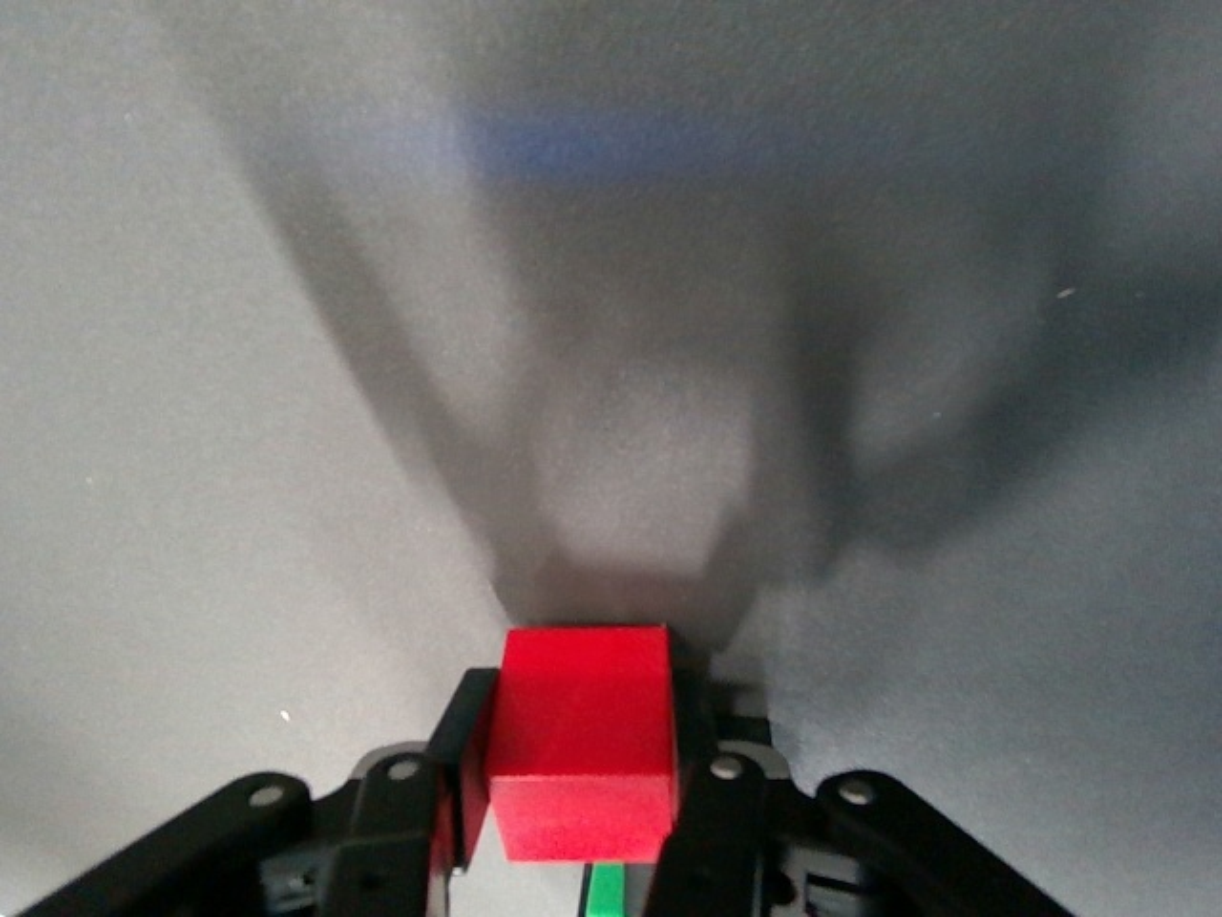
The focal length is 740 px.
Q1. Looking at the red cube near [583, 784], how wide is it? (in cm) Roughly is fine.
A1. around 3 cm

